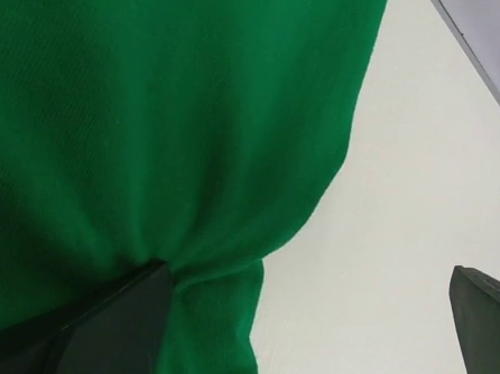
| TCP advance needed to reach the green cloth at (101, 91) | 0.011 metres. |
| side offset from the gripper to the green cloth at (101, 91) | Left: 0.047 metres. |
